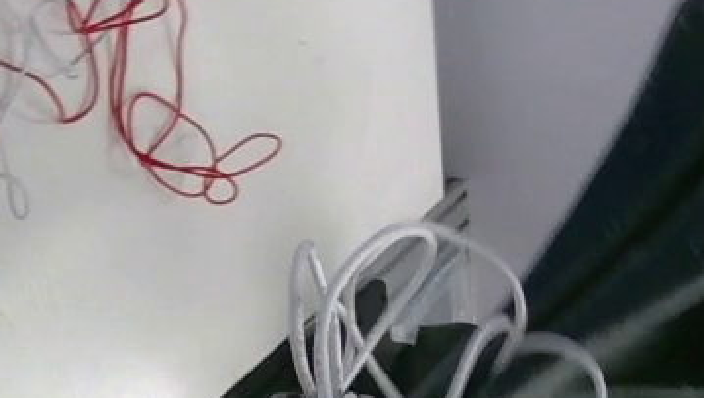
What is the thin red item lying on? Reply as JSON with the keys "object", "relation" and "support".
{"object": "red cord", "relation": "on", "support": "white table"}
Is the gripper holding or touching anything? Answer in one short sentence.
White cords are bunched up close to the dark gripper at the bottom, but it's unclear whether it is gripping them.
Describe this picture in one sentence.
Tangled red and pale cords lie on a white tabletop, with loops of thicker white cord in front of a dark shape at the bottom and a dark area on the right.
The table at column 87, row 340 to the point at column 18, row 91, how far? Round it.
12 cm.
